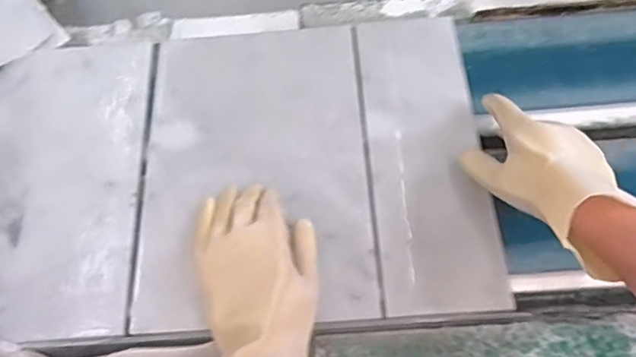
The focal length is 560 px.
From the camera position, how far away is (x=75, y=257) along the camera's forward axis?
0.492 m

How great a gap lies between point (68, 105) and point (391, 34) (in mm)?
333

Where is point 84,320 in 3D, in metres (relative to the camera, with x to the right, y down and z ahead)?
(-0.193, 0.118, 0.466)

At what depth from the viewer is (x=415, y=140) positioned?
0.514 m

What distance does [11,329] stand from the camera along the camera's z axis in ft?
1.520

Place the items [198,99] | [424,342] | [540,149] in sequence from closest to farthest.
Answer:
[540,149]
[424,342]
[198,99]

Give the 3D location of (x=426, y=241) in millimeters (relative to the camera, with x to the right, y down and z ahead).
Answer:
(91, 53, 473)

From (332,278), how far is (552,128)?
8.12 inches

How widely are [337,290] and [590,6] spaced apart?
1.294 ft

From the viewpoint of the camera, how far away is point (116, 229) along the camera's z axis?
0.500m

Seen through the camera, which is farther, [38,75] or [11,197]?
[38,75]

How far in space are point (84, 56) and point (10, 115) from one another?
0.096m

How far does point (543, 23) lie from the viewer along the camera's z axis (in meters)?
0.577

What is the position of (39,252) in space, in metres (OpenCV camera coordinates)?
(-0.244, 0.065, 0.495)

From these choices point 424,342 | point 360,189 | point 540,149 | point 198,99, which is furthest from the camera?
point 198,99

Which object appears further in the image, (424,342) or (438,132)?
(438,132)

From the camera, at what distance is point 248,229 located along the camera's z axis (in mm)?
431

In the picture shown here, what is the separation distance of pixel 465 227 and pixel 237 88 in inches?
10.00

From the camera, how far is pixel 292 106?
544 mm

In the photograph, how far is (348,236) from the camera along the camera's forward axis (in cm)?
48.0

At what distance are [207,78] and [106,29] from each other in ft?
0.710

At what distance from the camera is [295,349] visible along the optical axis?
0.406 meters

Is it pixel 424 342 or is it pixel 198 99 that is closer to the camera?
pixel 424 342
